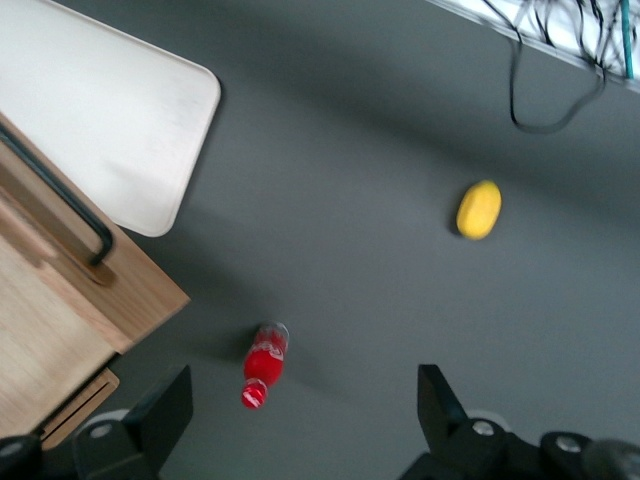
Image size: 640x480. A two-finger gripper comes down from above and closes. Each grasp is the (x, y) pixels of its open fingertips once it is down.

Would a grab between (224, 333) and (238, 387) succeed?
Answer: No

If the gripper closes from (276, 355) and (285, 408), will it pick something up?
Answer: No

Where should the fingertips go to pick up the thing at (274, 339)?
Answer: [[240, 367], [277, 397]]

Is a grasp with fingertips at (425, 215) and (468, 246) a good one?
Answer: No

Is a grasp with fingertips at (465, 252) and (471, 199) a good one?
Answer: No

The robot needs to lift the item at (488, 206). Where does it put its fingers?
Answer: [[451, 196], [499, 223]]

